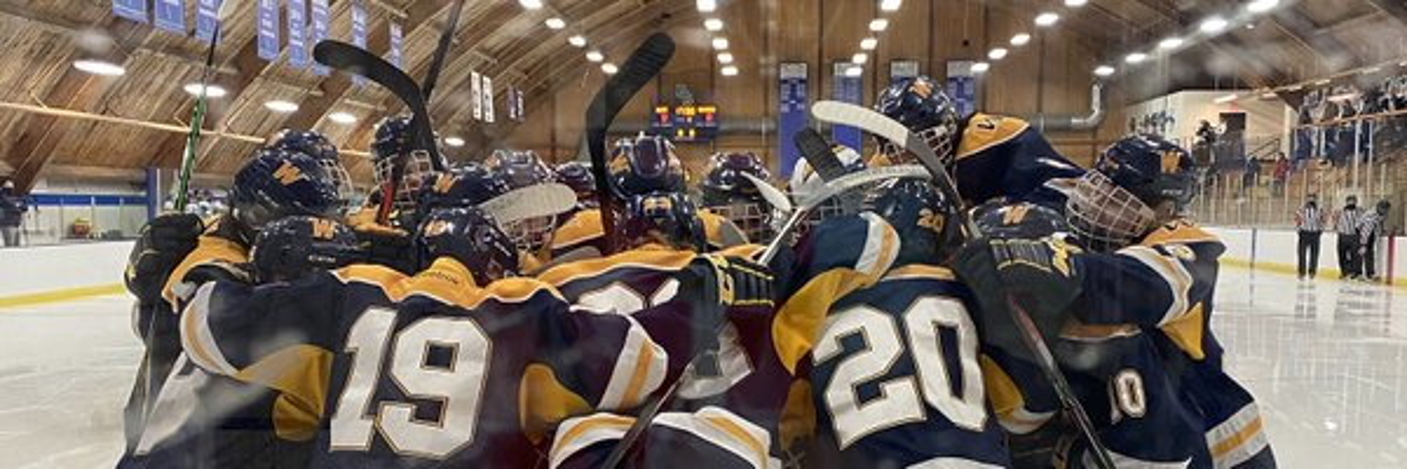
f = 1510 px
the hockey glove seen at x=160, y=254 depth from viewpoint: 11.1 ft.
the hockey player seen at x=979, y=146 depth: 11.5 ft.
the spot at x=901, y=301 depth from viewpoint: 8.6 ft.
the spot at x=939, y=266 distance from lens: 8.9 ft.
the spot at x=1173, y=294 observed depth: 9.2 ft.
